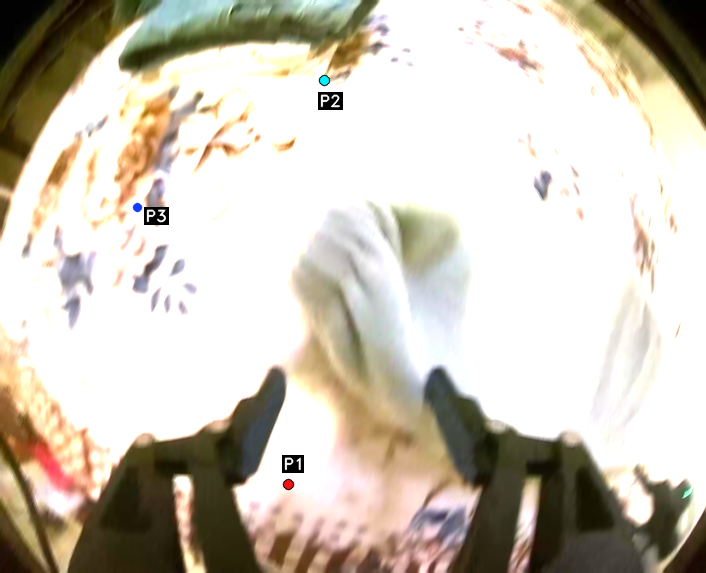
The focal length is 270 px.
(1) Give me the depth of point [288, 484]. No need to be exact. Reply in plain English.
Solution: The camera depth at point [288, 484] is 18 centimetres.
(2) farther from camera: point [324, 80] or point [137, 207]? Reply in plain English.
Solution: Given point [324, 80] and point [137, 207], the farther one from the lens is point [324, 80].
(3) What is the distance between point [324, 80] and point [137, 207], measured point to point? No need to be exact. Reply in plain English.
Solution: Point [324, 80] and point [137, 207] are 22 centimetres apart.
